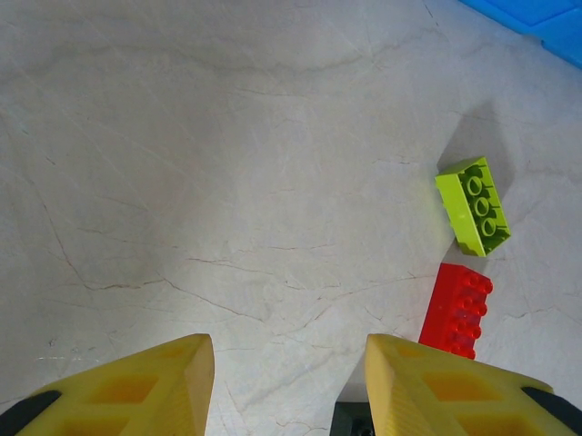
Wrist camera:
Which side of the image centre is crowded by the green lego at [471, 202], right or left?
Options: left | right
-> right
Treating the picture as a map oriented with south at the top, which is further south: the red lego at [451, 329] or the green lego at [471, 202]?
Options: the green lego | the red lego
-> the green lego
